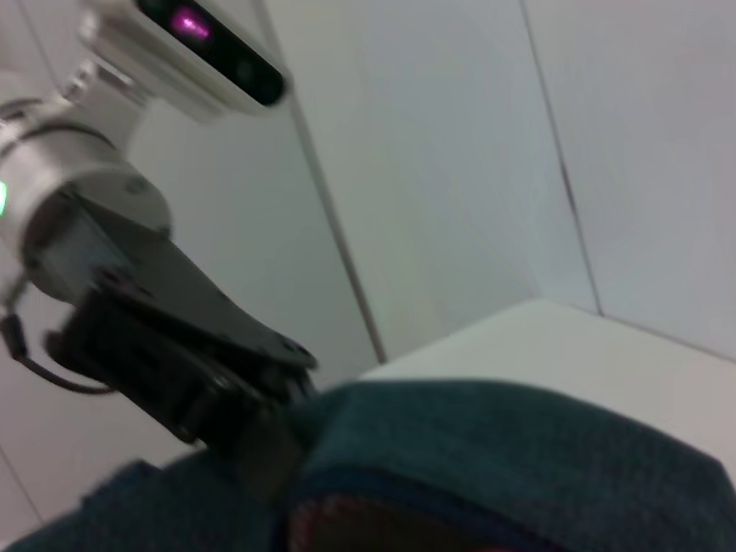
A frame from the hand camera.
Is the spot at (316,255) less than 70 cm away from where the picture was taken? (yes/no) No
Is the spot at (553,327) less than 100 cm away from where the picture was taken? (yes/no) Yes
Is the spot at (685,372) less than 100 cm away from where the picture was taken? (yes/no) Yes
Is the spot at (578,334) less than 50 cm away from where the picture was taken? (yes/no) No
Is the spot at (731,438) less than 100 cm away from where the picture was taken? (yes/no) Yes
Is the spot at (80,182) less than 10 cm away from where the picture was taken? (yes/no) No
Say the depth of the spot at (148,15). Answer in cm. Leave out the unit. 27.4
